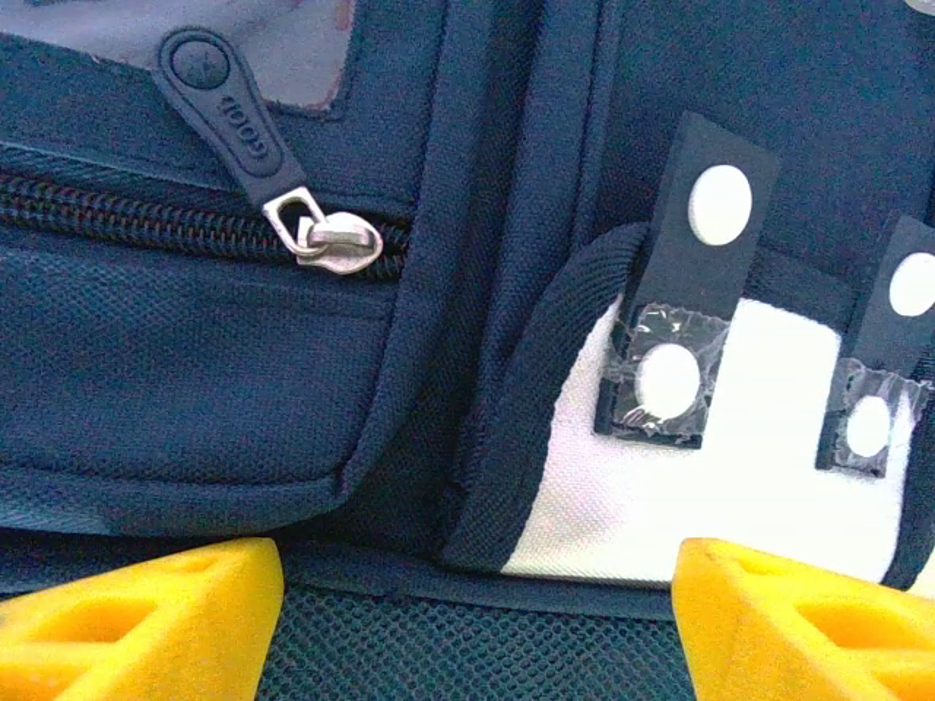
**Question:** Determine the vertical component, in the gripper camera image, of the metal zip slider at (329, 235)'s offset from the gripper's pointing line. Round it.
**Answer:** up by 4 cm

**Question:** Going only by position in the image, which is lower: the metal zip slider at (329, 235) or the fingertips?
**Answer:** the fingertips

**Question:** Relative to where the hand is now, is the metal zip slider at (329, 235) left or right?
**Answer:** left

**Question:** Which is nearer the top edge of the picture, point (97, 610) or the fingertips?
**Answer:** the fingertips

